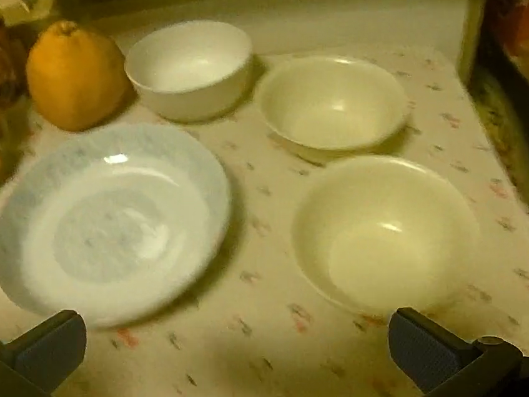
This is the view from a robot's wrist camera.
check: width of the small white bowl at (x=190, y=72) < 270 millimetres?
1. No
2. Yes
2
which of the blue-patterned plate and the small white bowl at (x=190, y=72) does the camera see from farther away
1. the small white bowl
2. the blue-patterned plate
1
